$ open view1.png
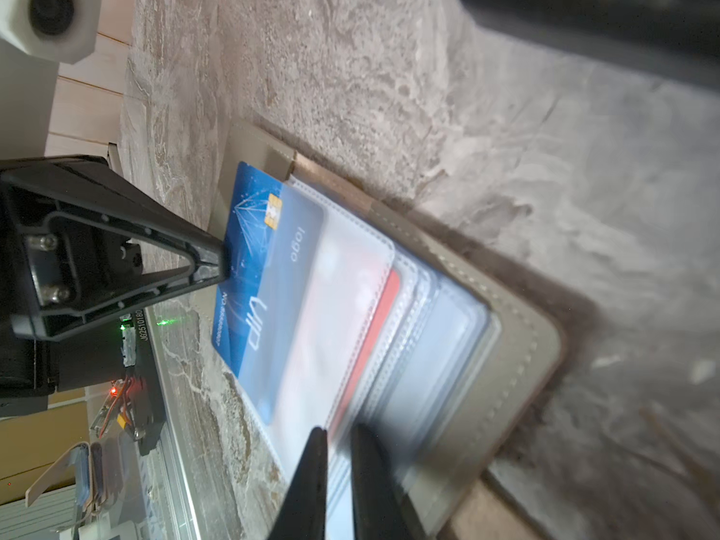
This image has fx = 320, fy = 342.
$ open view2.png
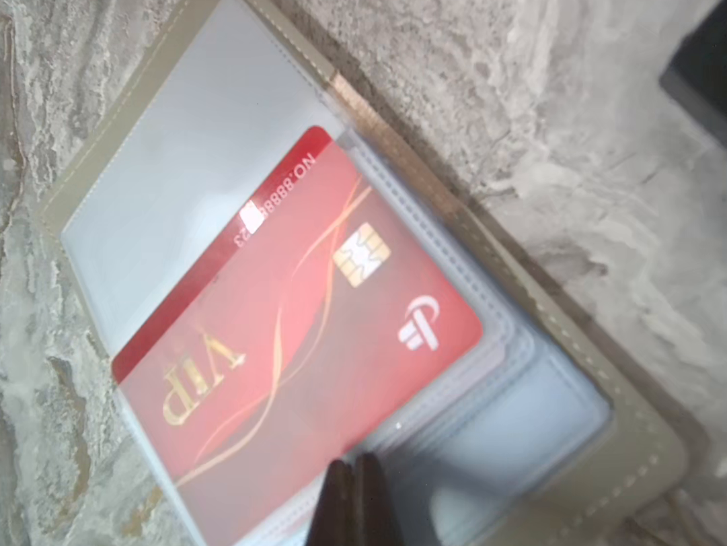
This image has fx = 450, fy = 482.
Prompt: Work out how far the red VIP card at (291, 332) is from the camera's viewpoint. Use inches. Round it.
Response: around 4 inches

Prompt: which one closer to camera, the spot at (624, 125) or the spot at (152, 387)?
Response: the spot at (624, 125)

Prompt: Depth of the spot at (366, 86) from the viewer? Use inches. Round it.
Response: around 4 inches

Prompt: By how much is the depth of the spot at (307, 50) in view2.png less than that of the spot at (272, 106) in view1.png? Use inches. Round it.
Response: 1 inch

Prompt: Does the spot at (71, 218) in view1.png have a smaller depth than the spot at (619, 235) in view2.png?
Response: no

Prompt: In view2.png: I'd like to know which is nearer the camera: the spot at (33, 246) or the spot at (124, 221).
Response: the spot at (124, 221)

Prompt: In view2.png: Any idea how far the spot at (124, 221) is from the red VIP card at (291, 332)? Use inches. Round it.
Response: around 3 inches

